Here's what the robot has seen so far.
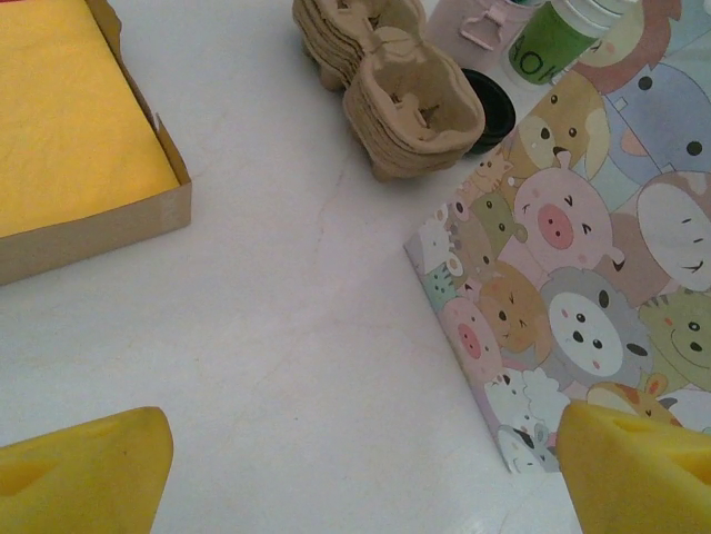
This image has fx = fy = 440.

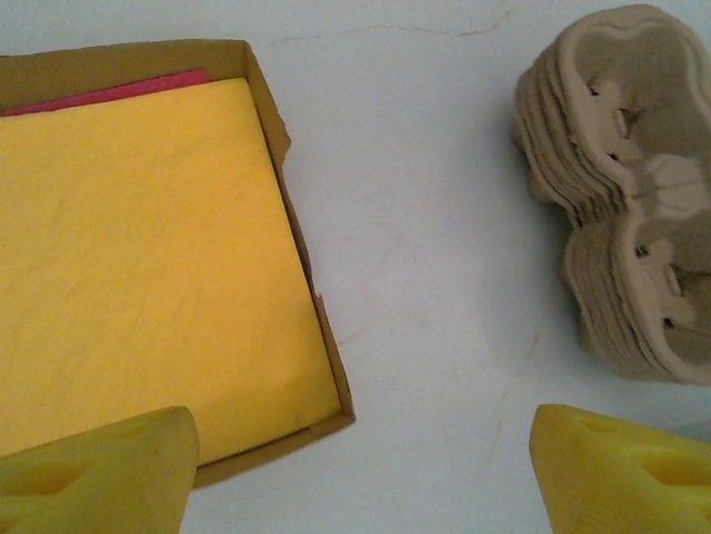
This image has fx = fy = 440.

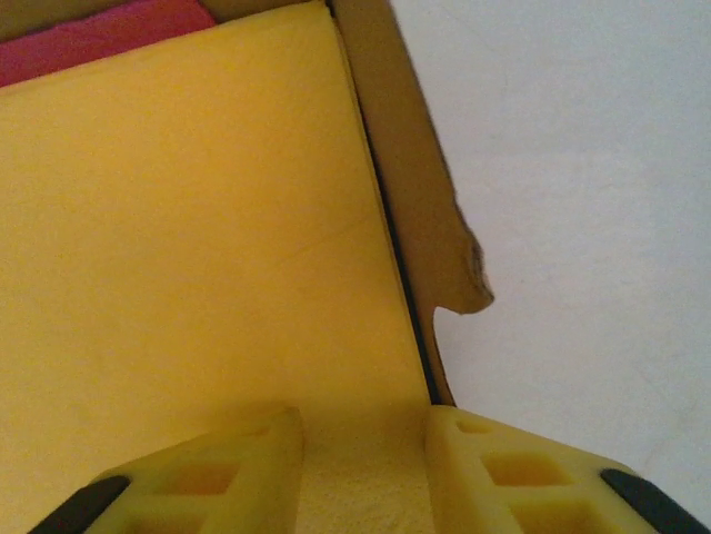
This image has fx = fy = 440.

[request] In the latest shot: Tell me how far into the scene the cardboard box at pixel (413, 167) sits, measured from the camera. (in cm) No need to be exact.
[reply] 7 centimeters
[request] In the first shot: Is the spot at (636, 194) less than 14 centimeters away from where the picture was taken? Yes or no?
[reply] no
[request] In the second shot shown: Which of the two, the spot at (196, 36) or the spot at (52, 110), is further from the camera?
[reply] the spot at (196, 36)
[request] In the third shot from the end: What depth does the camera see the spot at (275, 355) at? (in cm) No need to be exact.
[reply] 32 centimeters
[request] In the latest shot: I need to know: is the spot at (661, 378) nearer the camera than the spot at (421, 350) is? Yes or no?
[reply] no
